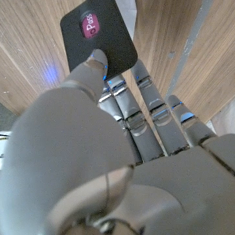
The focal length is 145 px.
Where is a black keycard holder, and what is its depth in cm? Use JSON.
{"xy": [98, 36], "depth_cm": 13.1}
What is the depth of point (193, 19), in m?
0.260
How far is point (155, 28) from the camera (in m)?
0.264
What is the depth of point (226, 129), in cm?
59.3
